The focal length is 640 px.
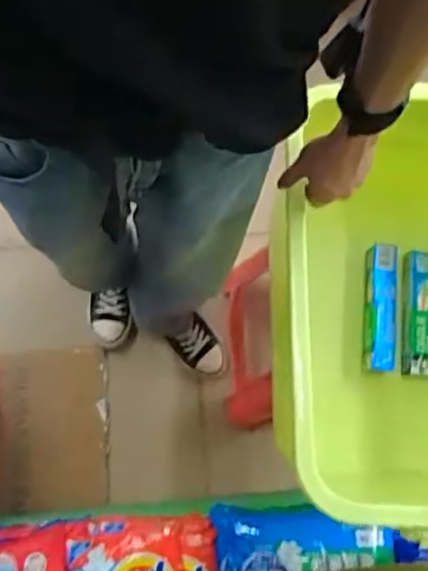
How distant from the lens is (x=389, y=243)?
98.9cm

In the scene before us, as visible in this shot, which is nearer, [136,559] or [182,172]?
[182,172]

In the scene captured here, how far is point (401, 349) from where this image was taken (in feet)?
3.193

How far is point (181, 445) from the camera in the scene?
53.19 inches

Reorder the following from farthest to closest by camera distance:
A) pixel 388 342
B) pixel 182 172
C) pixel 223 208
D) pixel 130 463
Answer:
pixel 130 463 → pixel 388 342 → pixel 223 208 → pixel 182 172

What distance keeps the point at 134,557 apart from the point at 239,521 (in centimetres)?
18.6

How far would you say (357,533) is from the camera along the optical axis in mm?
1078

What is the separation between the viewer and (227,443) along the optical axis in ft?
4.497

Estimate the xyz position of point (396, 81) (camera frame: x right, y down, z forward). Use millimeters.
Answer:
(152, -171, 532)

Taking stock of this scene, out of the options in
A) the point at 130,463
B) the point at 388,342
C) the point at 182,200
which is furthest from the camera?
the point at 130,463

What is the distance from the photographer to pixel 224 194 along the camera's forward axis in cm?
66.5

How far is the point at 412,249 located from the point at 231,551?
578 mm

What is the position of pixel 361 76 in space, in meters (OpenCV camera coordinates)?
(0.130, -0.186, 0.562)

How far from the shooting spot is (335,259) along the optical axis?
1.020 metres

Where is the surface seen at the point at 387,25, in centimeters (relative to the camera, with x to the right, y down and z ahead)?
(13.4, -20.1, 48.9)

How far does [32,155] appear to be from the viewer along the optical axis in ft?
1.701

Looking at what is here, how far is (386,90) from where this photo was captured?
54.4cm

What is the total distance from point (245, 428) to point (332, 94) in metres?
0.904

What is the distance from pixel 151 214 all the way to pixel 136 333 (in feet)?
2.330

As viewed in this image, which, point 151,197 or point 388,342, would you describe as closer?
point 151,197

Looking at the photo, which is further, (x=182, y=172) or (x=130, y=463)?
(x=130, y=463)

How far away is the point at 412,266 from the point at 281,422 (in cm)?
31.0

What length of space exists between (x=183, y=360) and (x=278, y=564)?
1.448ft
